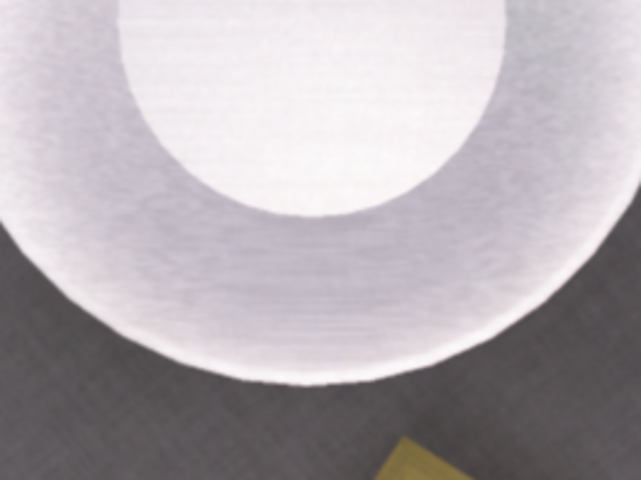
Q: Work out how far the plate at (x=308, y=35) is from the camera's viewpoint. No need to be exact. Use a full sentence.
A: Relative to the camera, the plate at (x=308, y=35) sits at a depth of 19 centimeters.
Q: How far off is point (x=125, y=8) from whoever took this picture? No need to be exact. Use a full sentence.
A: From the viewpoint of this photo, point (x=125, y=8) is 20 centimeters away.
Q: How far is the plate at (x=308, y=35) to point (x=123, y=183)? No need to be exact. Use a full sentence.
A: Going straight from the plate at (x=308, y=35) to point (x=123, y=183) covers 5 centimeters.
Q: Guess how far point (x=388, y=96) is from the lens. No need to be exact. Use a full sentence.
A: The distance from the camera to point (x=388, y=96) comes out to 19 centimeters.
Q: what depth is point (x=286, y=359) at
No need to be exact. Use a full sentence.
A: From the lens, point (x=286, y=359) is about 19 centimeters away.
